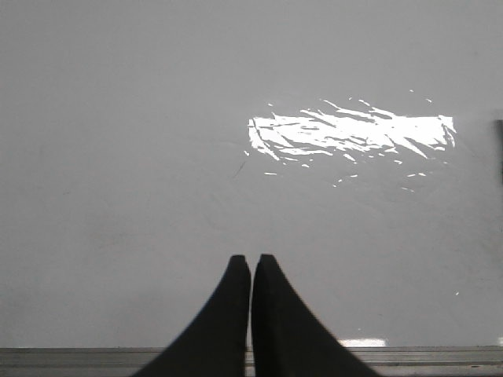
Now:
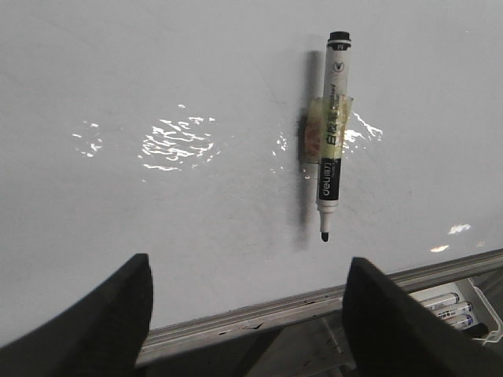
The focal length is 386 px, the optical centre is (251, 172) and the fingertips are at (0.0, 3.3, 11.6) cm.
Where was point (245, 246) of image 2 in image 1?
[479, 279]
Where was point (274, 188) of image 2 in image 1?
[495, 227]
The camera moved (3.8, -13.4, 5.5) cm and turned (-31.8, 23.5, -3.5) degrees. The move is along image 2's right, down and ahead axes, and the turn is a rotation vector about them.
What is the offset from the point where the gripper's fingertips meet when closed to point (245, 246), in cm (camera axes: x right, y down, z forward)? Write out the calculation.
Match in image 1: (479, 279)
Lens distortion: small
With the camera's turn undone = (479, 279) rotated by (31.8, -23.5, 3.5) degrees = (296, 64)
Disparity in y = 64 - 246 = -182 px
Pixels from centre = 64 - 172 = -108 px
Depth = (focal length * move down - pixels from centre * move ahead) / disparity = (386 * (-13.4) - (-108) * 5.5) / (-182) = (-5172.4 - (-594)) / (-182) = -4578.4 / (-182) = 25.2 cm
Right of the camera = (x - centre x) * depth / focal length = (245 - 251) * 25.2 / 386 = -0.4 cm
Down from the camera = (y - centre y) * depth / focal length = (246 - 172) * 25.2 / 386 = 4.8 cm
From the fingertips = (right, down, depth) - fingertips = (-0.4, 4.8, 25.2) - (0.0, 3.3, 11.6) = (-0.4, 1.5, 13.6) cm
Between the fingers? no
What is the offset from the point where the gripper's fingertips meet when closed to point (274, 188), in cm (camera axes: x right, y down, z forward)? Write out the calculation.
Match in image 1: (495, 227)
Lens distortion: small
With the camera's turn undone = (495, 227) rotated by (31.8, -23.5, 3.5) degrees = (320, 18)
Disparity in y = 18 - 188 = -170 px
Pixels from centre = 18 - 172 = -154 px
Depth = (focal length * move down - pixels from centre * move ahead) / disparity = (386 * (-13.4) - (-154) * 5.5) / (-170) = (-5172.4 - (-847)) / (-170) = -4325.4 / (-170) = 25.4 cm
Right of the camera = (x - centre x) * depth / focal length = (274 - 251) * 25.4 / 386 = 1.5 cm
Down from the camera = (y - centre y) * depth / focal length = (188 - 172) * 25.4 / 386 = 1.1 cm
From the fingertips = (right, down, depth) - fingertips = (1.5, 1.1, 25.4) - (0.0, 3.3, 11.6) = (1.5, -2.2, 13.8) cm
Between the fingers? no
